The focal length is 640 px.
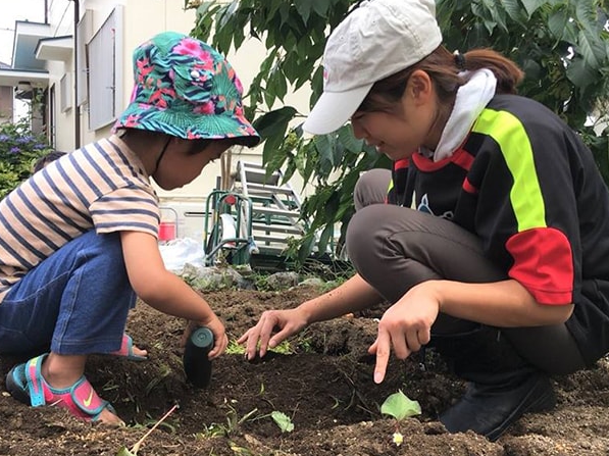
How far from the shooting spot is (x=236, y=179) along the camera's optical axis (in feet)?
20.7

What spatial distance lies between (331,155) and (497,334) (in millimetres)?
849

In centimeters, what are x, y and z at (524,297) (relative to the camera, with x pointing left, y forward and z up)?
(-45, 130, -14)

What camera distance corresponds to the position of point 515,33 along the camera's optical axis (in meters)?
2.11

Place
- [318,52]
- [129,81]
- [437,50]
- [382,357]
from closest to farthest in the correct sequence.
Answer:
[382,357]
[437,50]
[318,52]
[129,81]

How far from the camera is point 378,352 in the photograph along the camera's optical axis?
3.72 feet

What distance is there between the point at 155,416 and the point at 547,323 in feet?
3.44

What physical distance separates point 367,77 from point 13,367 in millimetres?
1198

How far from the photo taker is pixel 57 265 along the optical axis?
5.10 feet

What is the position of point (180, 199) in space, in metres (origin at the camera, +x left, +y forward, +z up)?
(1.32, 6.89, 0.30)

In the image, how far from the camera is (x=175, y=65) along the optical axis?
5.29ft

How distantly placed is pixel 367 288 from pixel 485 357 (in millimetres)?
383

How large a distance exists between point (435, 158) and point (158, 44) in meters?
0.75

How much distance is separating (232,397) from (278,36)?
1223mm

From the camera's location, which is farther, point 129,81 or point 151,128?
point 129,81

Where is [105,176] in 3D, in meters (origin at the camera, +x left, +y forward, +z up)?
(0.48, 1.56, 0.12)

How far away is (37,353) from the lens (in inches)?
69.2

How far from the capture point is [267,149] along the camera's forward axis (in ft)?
7.68

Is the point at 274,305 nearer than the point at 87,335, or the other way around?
the point at 87,335

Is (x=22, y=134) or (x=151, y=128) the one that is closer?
(x=151, y=128)

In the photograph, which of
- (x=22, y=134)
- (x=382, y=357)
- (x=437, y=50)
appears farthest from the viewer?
(x=22, y=134)

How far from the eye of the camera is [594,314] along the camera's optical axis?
58.3 inches

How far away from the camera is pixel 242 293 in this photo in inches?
127
